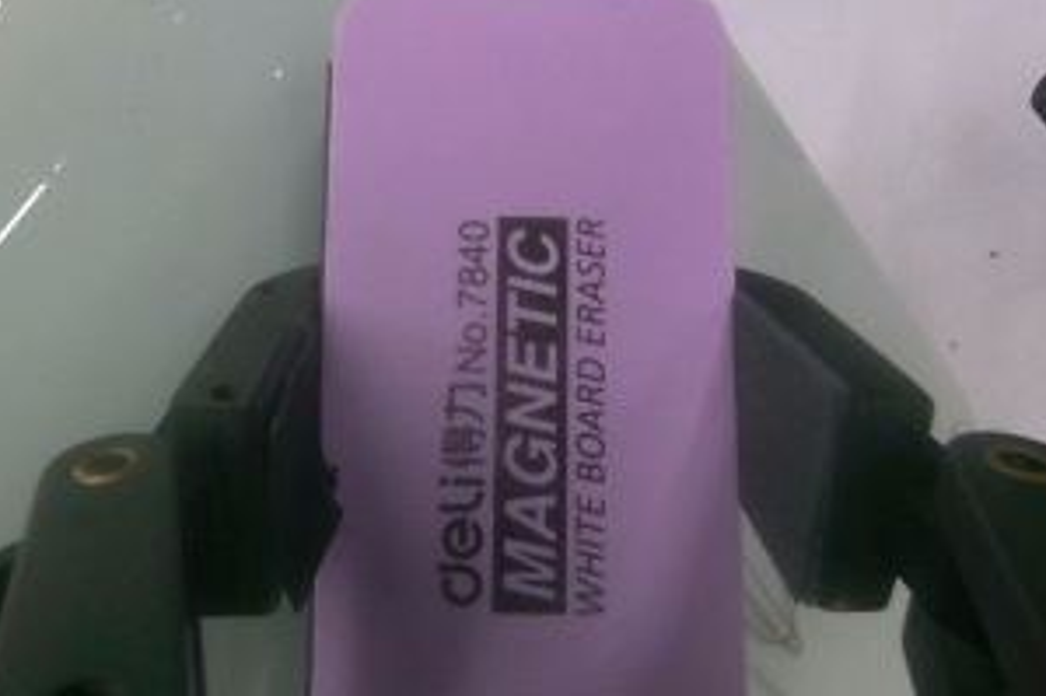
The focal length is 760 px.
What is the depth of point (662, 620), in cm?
7.8
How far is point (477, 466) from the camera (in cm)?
7.9
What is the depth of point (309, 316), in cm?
8.5
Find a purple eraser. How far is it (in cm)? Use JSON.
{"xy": [529, 571], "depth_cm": 7.6}
